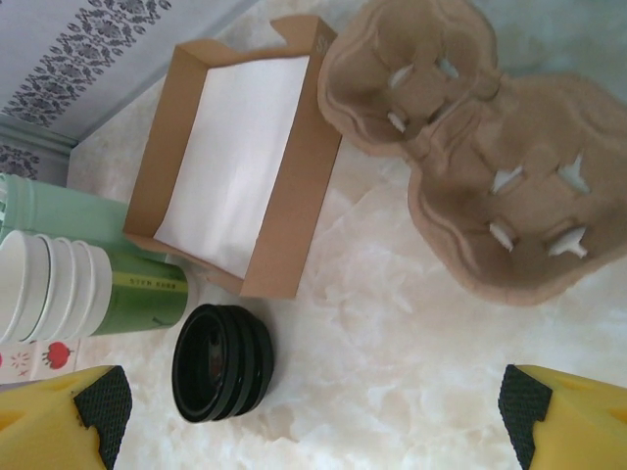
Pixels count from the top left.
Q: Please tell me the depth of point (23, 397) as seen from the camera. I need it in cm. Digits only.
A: 7.4
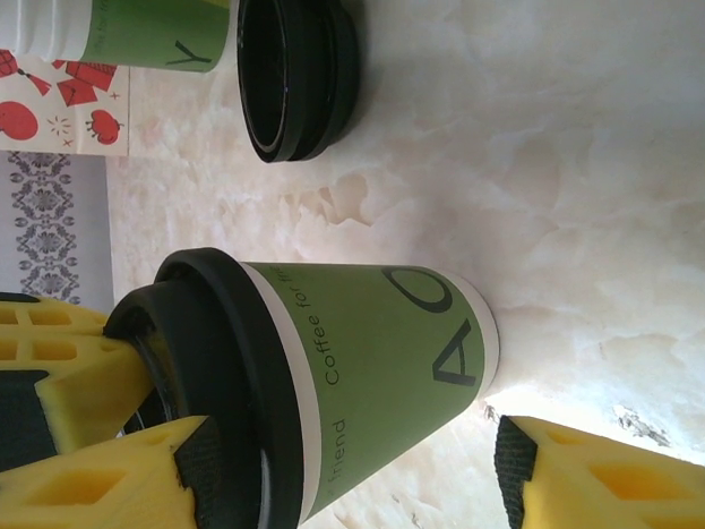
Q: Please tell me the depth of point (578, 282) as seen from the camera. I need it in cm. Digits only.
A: 15.0
